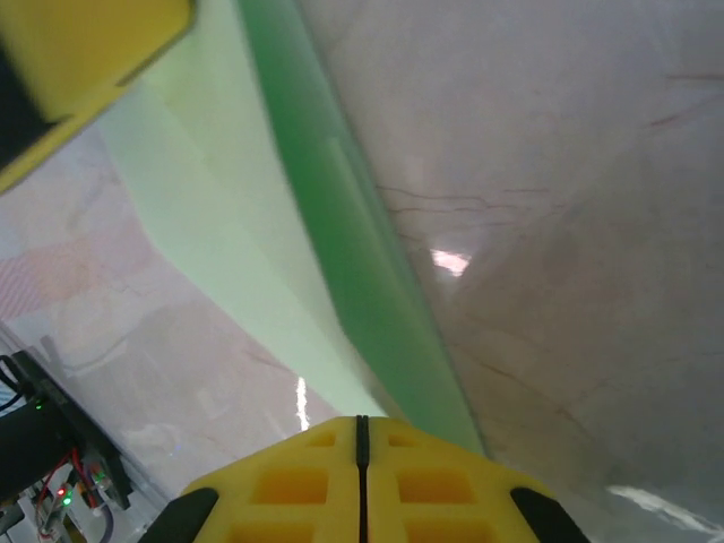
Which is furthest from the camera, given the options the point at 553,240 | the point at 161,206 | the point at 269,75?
the point at 161,206

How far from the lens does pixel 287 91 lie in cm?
8.4

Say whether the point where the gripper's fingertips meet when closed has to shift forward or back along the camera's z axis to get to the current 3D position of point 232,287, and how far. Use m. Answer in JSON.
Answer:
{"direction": "forward", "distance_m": 0.033}

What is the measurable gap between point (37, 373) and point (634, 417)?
477mm

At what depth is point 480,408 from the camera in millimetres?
85

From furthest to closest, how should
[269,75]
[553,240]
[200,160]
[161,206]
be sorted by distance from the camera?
[161,206] → [200,160] → [269,75] → [553,240]

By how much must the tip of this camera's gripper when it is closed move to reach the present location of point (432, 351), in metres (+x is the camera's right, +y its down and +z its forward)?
(0.013, -0.020, -0.007)

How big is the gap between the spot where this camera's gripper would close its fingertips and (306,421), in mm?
41

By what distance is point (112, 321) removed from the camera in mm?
211

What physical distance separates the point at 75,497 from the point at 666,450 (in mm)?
488

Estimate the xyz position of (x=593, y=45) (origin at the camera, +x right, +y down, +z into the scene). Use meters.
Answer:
(0.028, -0.027, 0.052)

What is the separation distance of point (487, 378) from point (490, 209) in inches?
1.25

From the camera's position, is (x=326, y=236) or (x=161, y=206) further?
(x=161, y=206)

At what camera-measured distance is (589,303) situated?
0.208 ft

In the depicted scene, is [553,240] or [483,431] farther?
[483,431]

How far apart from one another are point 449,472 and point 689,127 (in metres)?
0.056

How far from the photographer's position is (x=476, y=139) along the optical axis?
65 mm

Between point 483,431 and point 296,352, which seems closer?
point 483,431

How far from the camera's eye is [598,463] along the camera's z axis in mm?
73

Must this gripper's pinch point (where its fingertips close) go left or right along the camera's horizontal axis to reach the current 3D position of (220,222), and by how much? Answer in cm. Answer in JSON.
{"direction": "left", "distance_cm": 3.8}

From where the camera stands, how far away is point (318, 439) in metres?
0.080

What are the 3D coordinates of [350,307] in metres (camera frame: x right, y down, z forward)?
(-0.001, 0.007, 0.097)

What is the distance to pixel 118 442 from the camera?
0.314 m

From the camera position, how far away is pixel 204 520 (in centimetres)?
5.7

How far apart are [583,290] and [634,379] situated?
0.049 ft

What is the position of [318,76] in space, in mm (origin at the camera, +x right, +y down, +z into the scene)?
(-7, -35, 78)
